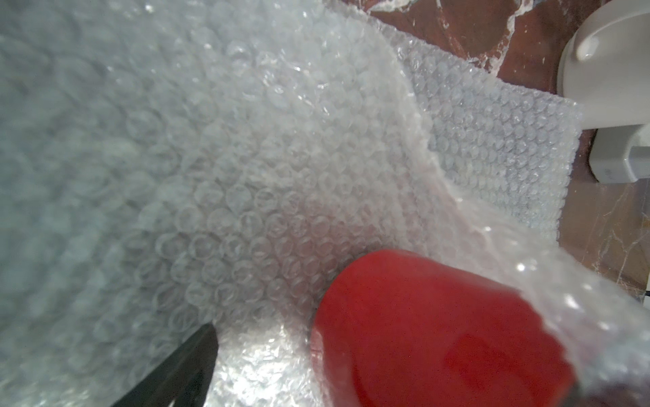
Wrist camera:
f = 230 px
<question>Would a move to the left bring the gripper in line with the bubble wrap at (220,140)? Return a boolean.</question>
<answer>True</answer>
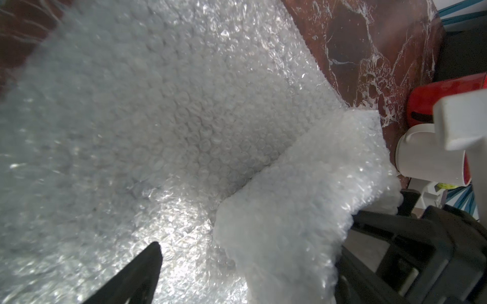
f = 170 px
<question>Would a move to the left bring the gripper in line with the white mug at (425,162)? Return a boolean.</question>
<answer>False</answer>
